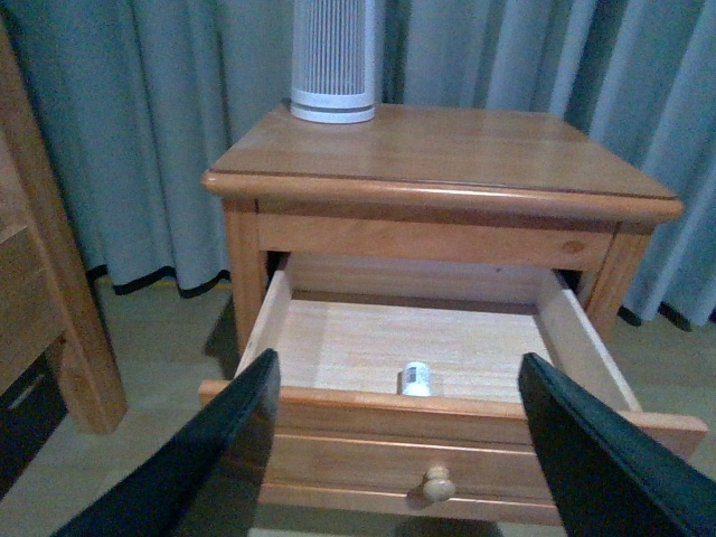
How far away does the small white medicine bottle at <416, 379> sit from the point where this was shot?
about 43.7 cm
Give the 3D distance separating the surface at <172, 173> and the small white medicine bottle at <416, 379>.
about 70.6 cm
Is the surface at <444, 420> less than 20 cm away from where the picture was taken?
no
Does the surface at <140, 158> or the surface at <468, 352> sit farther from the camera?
the surface at <140, 158>
